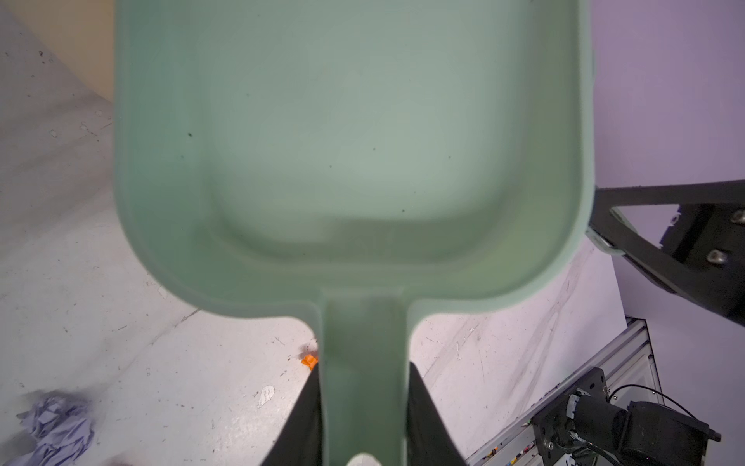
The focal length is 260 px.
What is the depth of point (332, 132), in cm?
9.2
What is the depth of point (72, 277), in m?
0.205
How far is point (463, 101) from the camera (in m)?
0.093
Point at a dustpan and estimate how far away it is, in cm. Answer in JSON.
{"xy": [350, 141], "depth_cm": 9.3}
